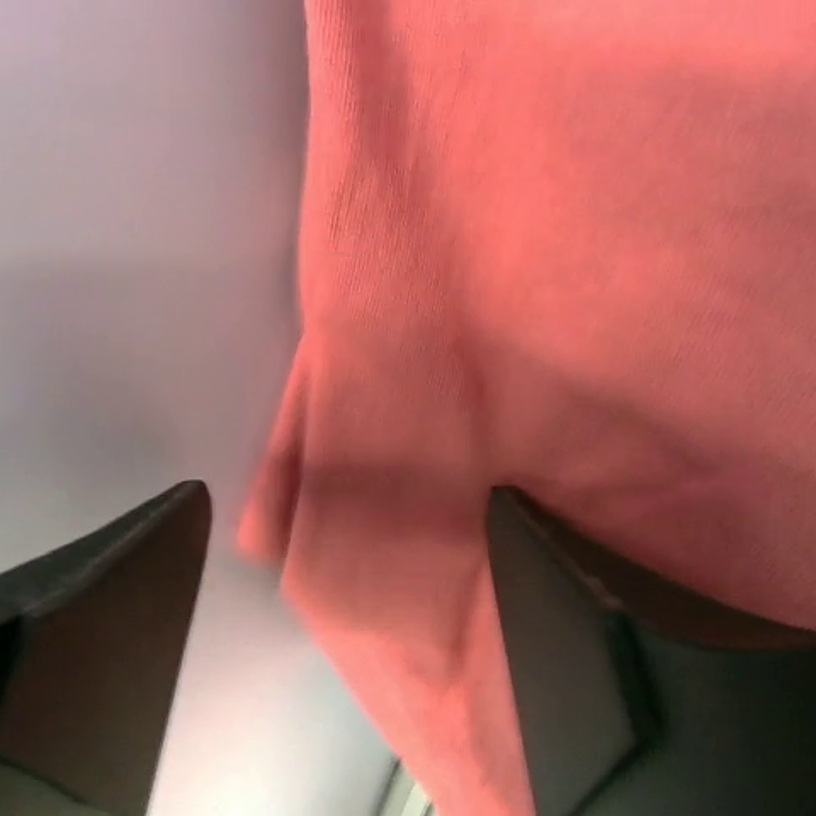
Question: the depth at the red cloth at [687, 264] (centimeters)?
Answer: Measured from the camera, the red cloth is 11.2 cm away.

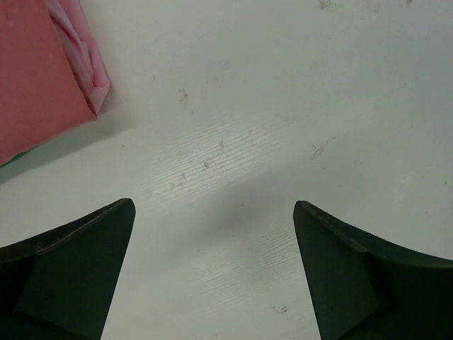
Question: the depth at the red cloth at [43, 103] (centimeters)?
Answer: Measured from the camera, the red cloth at [43, 103] is 27.2 cm away.

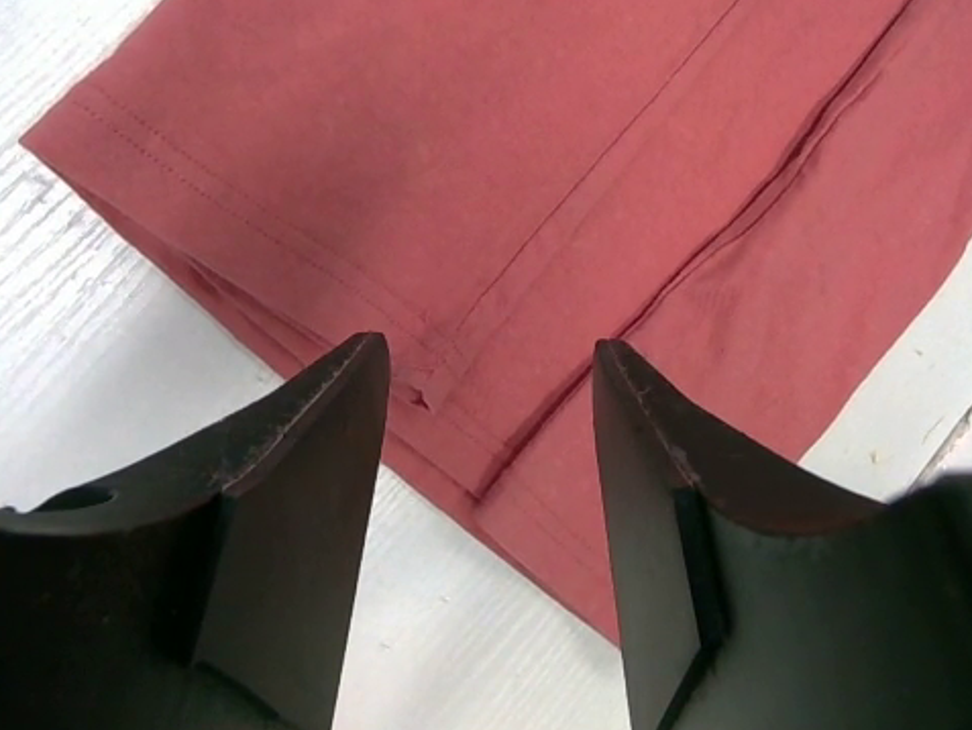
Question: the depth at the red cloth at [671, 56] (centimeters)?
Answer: Measured from the camera, the red cloth is 27.5 cm away.

